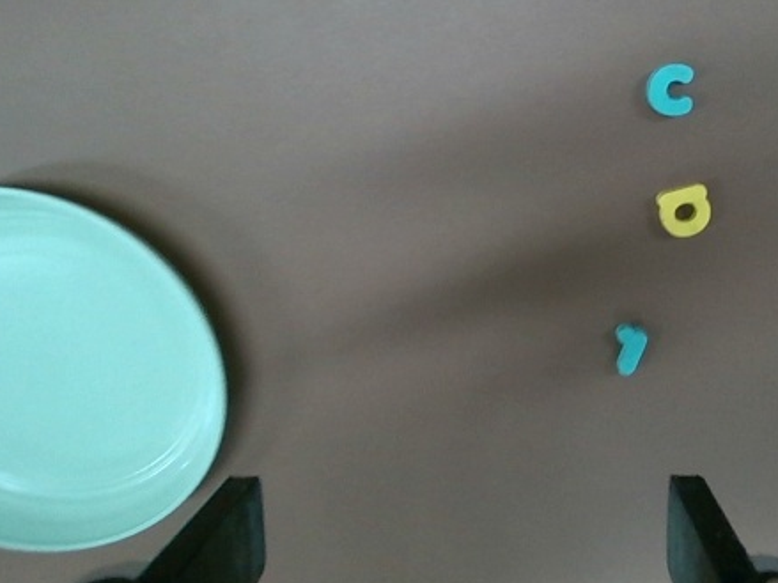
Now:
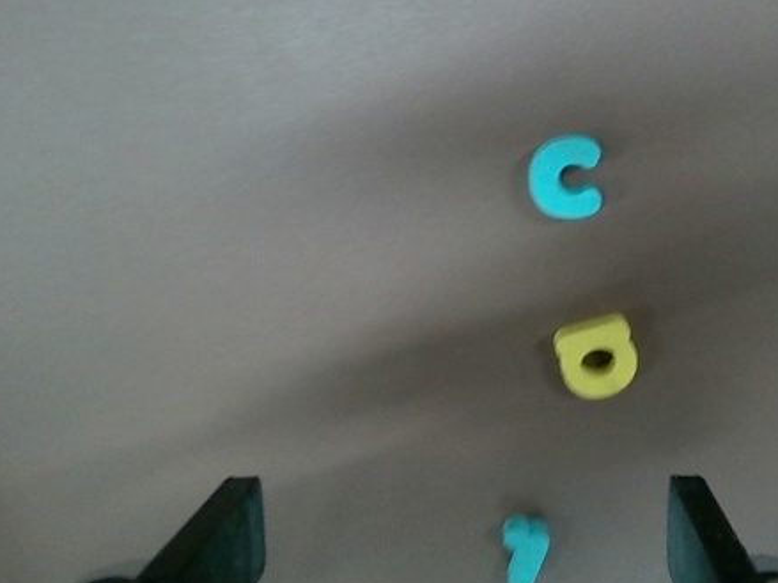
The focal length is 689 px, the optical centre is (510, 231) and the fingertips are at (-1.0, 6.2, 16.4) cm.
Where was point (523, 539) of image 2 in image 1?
[630, 336]
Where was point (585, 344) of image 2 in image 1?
[677, 200]
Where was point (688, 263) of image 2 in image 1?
[746, 147]
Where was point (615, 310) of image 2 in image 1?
[697, 179]
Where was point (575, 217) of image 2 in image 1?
[676, 114]
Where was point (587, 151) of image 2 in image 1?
[685, 72]
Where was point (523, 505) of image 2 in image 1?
[629, 316]
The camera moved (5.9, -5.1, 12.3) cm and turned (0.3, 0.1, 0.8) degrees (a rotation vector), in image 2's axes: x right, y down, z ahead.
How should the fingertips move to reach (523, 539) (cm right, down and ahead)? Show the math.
Match in image 1: (630, 336)
Lens distortion: small
Corrected for the turn = (630, 336) rotated by (-0.3, -0.1, -0.8) degrees = (630, 338)
Shift in y = 338 - 539 = -201 px
Pixels from centre = 338 - 231 = 107 px
Depth = (focal length * move down - pixels from centre * move ahead) / shift = (689 * (-5.1) - 107 * 12.3) / (-201) = (-3513.9 - 1316.1) / (-201) = -4830 / (-201) = 24.0 cm
Right of the camera = (x - centre x) * depth / focal length = (523 - 510) * 24.0 / 689 = 0.5 cm
Down from the camera = (y - centre y) * depth / focal length = (539 - 231) * 24.0 / 689 = 10.7 cm
Offset = (right, down, depth) - fingertips = (0.5, 10.7, 24.0) - (-1.0, 6.2, 16.4) = (1.5, 4.5, 7.6) cm
Is that point where the fingertips would close? no
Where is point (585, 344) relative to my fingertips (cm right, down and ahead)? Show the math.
Match in image 1: (677, 200)
Lens distortion: small
Corrected for the turn = (677, 200) rotated by (-0.3, -0.1, -0.8) degrees = (675, 201)
Shift in y = 201 - 344 = -143 px
Pixels from centre = 201 - 231 = -30 px
Depth = (focal length * move down - pixels from centre * move ahead) / shift = (689 * (-5.1) - (-30) * 12.3) / (-143) = (-3513.9 - (-369)) / (-143) = -3144.9 / (-143) = 22.0 cm
Right of the camera = (x - centre x) * depth / focal length = (585 - 510) * 22.0 / 689 = 2.4 cm
Down from the camera = (y - centre y) * depth / focal length = (344 - 231) * 22.0 / 689 = 3.6 cm
Offset = (right, down, depth) - fingertips = (2.4, 3.6, 22.0) - (-1.0, 6.2, 16.4) = (3.4, -2.6, 5.6) cm
Is that point where the fingertips would close? no
